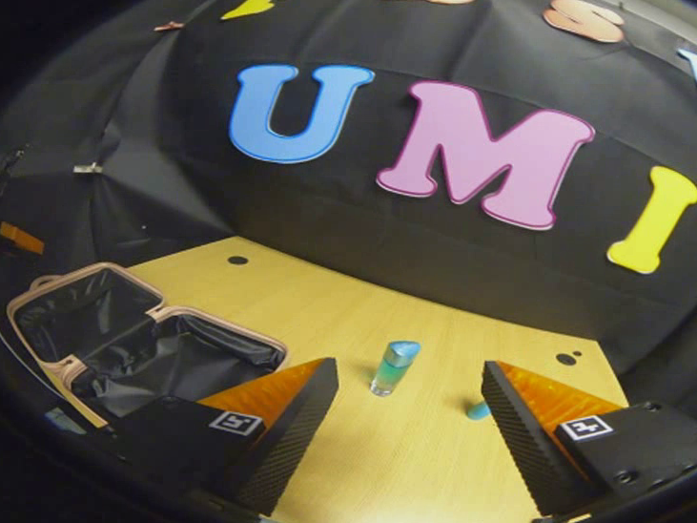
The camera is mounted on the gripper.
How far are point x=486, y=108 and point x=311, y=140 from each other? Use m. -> 0.364
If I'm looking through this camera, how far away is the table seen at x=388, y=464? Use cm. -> 26.5
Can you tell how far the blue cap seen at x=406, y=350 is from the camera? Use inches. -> 13.7
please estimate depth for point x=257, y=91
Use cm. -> 51.6
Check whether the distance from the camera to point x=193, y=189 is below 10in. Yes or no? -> no
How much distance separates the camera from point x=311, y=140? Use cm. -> 56.7
